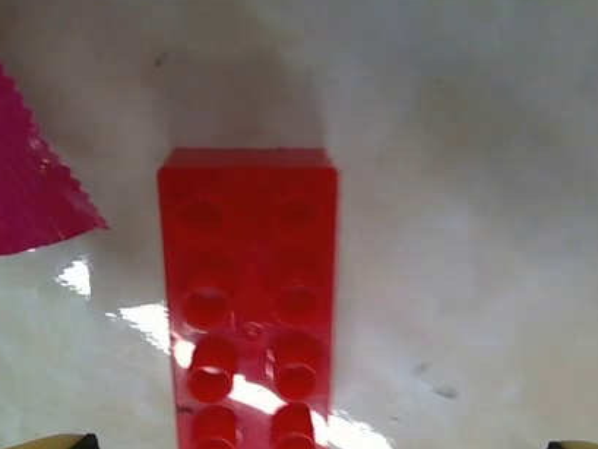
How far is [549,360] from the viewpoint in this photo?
0.455ft

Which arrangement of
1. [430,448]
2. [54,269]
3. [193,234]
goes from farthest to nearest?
[430,448] → [54,269] → [193,234]

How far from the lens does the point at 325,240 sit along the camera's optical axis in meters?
0.105

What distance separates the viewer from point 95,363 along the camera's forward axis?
0.130 m

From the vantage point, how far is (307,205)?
4.06 inches

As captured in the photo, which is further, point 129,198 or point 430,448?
point 430,448

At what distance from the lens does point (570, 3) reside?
0.114 m

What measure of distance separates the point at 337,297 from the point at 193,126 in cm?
4.8

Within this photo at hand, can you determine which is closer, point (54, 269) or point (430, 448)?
point (54, 269)

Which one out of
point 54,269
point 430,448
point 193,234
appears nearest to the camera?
point 193,234

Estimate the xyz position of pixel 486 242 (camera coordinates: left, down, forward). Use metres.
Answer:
(-0.042, 0.004, 0.128)

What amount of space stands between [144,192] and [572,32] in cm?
9.2

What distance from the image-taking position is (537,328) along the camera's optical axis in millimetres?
136

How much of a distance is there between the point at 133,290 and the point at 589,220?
103 mm

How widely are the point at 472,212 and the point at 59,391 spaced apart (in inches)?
4.01

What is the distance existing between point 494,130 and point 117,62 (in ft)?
0.251

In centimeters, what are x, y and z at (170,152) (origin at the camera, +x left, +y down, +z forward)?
(2.5, -1.4, 11.6)

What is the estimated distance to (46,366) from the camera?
0.424 ft

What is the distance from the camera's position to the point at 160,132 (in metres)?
0.116

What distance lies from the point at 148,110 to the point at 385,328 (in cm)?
7.0

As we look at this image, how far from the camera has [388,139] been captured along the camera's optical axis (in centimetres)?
11.9

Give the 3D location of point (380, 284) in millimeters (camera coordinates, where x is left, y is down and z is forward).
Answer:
(-19, 14, 129)
